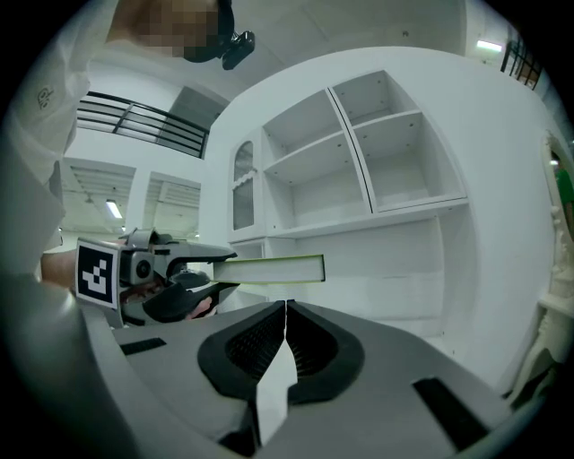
the book width estimate: 2.9 cm
camera depth of the book: 15.0 cm
